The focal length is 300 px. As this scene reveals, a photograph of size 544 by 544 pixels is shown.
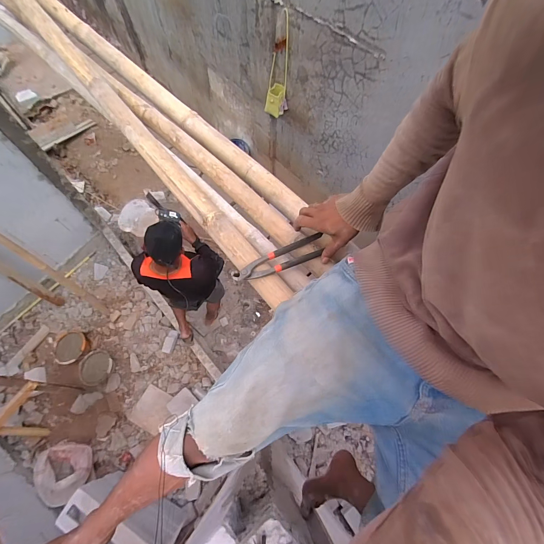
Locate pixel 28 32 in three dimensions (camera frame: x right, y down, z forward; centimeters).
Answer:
(-74.9, -73.6, 92.9)

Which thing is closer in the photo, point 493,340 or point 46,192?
point 493,340

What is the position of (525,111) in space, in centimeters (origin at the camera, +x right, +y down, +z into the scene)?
(16.7, -10.6, 19.9)

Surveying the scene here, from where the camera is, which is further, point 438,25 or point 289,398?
point 438,25

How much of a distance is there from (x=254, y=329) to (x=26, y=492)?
71.05 inches

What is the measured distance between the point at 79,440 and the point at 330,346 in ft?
8.37

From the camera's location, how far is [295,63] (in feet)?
6.40

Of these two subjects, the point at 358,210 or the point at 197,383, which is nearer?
the point at 358,210

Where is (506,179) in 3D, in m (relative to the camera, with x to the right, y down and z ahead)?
(0.177, -0.070, 0.228)

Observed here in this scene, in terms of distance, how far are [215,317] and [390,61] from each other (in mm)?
2144

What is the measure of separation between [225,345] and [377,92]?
2121 millimetres

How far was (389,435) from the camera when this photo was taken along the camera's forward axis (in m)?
0.50

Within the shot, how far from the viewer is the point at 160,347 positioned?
2442 mm

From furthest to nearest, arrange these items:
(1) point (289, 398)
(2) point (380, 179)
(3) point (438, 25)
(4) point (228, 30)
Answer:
(4) point (228, 30) > (3) point (438, 25) > (2) point (380, 179) > (1) point (289, 398)

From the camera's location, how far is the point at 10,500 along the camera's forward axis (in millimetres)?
1800

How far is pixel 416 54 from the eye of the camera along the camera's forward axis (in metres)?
1.42

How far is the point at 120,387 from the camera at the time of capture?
227.1 centimetres

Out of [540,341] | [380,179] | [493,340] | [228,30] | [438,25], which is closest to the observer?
[540,341]

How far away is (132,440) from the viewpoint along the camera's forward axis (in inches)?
85.92

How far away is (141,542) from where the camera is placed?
5.221 feet

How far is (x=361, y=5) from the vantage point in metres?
1.42

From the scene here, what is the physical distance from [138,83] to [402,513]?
109.3 centimetres

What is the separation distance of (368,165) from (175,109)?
5.151ft
